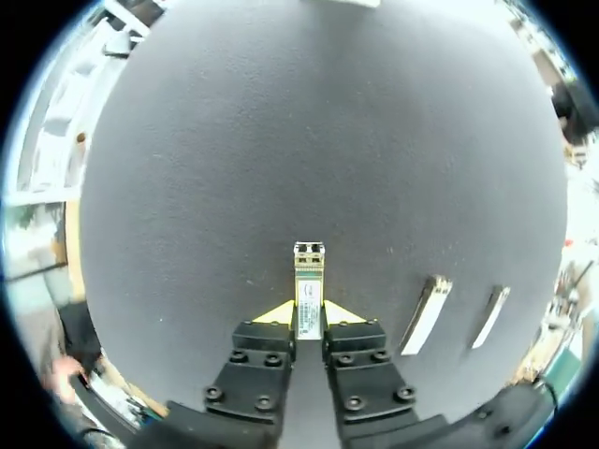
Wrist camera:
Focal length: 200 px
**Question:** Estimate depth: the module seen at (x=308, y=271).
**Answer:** About 98 millimetres

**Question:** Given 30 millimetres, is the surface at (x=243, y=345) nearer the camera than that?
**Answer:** No

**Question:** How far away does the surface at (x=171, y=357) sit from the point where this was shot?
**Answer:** About 115 millimetres

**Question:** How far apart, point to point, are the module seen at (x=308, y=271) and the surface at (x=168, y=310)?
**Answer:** About 113 millimetres

